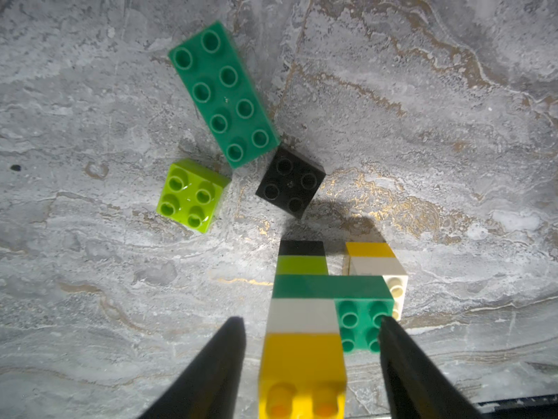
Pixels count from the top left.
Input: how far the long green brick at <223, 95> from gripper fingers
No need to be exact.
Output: 116 mm.
